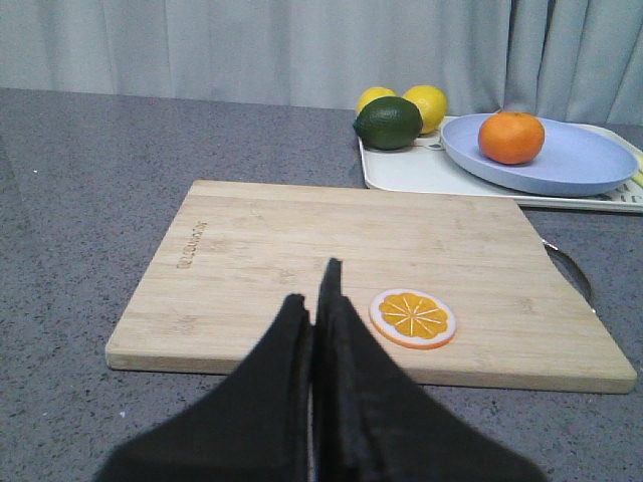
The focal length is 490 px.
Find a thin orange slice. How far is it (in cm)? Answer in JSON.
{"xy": [409, 316], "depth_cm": 33.5}
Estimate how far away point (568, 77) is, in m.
0.778
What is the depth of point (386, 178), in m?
0.571
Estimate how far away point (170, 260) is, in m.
0.381
